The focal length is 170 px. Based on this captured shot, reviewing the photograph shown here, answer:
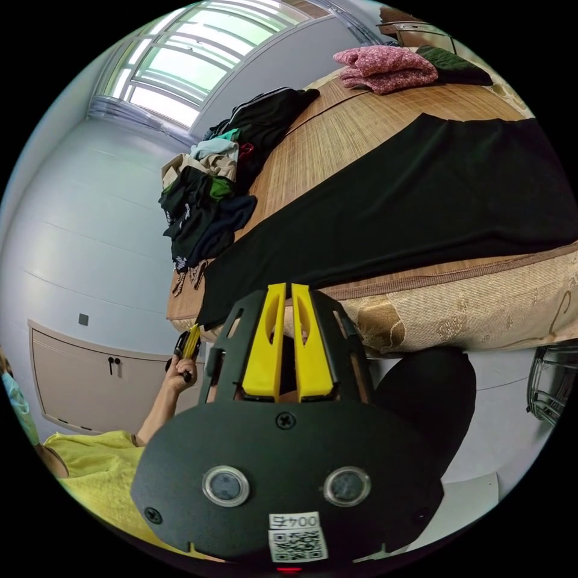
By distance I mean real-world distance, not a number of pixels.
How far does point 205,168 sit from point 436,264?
79.8 centimetres

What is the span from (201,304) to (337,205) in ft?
1.919

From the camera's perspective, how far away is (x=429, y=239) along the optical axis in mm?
162

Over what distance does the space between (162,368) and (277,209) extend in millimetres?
1789

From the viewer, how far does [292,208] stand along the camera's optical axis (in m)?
0.362

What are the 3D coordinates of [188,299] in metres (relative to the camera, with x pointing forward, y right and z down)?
(0.769, -0.501, 0.028)

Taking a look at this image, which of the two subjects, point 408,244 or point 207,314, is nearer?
point 408,244

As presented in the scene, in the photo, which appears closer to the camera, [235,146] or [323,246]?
[323,246]

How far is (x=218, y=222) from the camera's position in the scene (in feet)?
1.906

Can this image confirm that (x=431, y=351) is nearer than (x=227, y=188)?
Yes

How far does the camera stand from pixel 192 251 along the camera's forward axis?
68.9 cm

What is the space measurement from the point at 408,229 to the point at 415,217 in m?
0.023

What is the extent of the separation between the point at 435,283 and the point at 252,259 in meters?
0.378

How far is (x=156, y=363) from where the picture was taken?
4.210 ft

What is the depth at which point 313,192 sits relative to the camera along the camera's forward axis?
331mm

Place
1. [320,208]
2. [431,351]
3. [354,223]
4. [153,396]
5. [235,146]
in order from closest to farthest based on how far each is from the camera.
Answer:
[431,351] → [354,223] → [320,208] → [235,146] → [153,396]

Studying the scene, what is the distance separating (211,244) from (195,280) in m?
0.208

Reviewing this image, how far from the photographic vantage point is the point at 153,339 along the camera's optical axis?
1303 mm

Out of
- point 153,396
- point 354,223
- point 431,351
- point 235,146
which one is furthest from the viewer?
point 153,396

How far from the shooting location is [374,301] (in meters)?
0.208

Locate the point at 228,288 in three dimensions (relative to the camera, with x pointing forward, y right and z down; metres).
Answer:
(0.467, -0.169, -0.017)

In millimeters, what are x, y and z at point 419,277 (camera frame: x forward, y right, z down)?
(170, 163, -20)

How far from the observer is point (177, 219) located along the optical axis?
2.225ft
